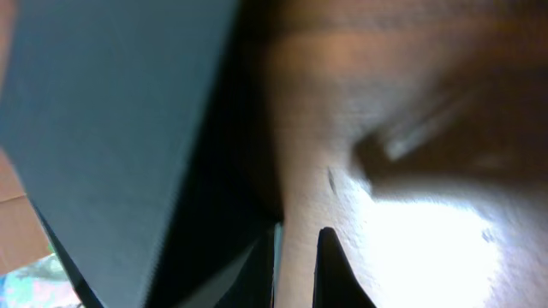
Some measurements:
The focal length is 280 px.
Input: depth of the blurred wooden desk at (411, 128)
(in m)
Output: Depth: 0.088 metres.
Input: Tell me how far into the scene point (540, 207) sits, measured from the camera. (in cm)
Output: Point (540, 207) sits about 7.3 centimetres away.
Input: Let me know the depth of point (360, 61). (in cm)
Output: Point (360, 61) sits about 9.1 centimetres away.
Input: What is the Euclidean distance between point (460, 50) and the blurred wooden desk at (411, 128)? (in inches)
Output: It comes to 1.0 inches.
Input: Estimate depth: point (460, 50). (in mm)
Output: Somewhere near 73 millimetres.
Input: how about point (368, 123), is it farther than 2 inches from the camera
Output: Yes.
